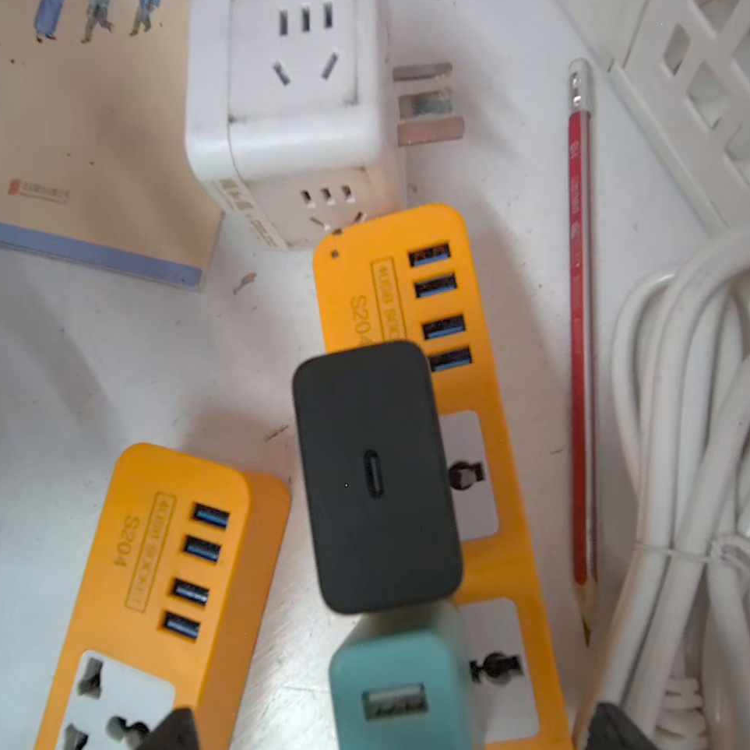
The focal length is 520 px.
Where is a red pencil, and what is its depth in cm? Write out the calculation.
Pixel: (578, 318)
Opposite edges: (579, 59), (585, 639)
Apparent size = √((585 − 579)² + (639 − 59)²) = 580 px
True size ≈ 18.7 cm
Depth = focal length × true size ÷ apparent size = 520 × 18.7 ÷ 580 = 16.8 cm
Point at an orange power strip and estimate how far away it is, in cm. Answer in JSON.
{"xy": [383, 294], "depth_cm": 15.9}
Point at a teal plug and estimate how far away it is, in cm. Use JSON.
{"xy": [410, 740], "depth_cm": 10.0}
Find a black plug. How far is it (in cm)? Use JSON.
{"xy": [377, 472], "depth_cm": 10.2}
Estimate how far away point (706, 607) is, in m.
0.142
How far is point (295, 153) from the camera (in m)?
0.146
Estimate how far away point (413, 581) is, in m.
0.098
